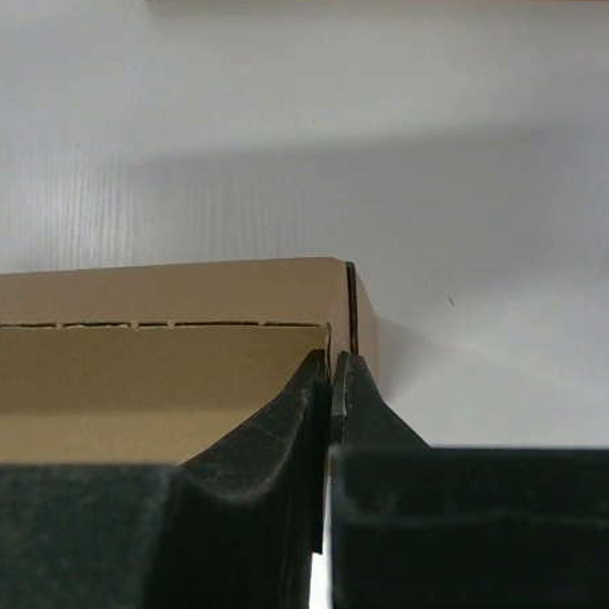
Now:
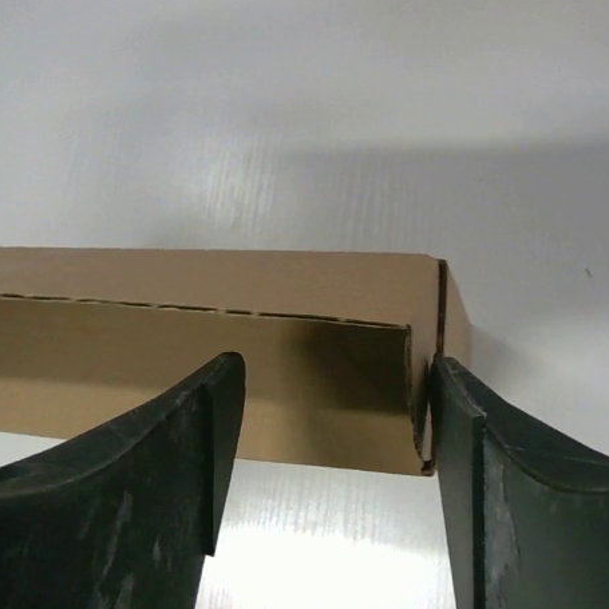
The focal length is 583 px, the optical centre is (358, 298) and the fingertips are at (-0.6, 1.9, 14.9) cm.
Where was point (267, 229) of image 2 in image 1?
[133, 248]
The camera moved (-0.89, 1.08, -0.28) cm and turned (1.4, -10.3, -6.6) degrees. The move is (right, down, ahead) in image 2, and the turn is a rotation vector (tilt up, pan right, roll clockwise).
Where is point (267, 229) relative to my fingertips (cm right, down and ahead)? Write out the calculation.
In image 1: (133, 248)
Lens distortion: small
With the camera's turn undone = (133, 248) rotated by (-1.4, 10.3, 6.6) degrees = (253, 246)
Shift in y = 246 − 229 = 17 px
Pixels from centre = 246 − 298 = -52 px
Depth = (focal length × move down − pixels from centre × move ahead) ÷ shift = (583 × 1.08 − (-52) × (-0.28)) ÷ 17 = (629.64 − 14.56) ÷ 17 = 615.08 ÷ 17 = 36.2 cm
Right of the camera = (x − centre x) × depth ÷ focal length = (267 − 358) × 36.2 ÷ 583 = -5.7 cm
Down from the camera = (y − centre y) × depth ÷ focal length = (229 − 298) × 36.2 ÷ 583 = -4.3 cm
Offset = (right, down, depth) − fingertips = (-5.7, -4.3, 36.2) − (-0.6, 1.9, 14.9) = (-5.1, -6.2, 21.3) cm
Between the fingers? no
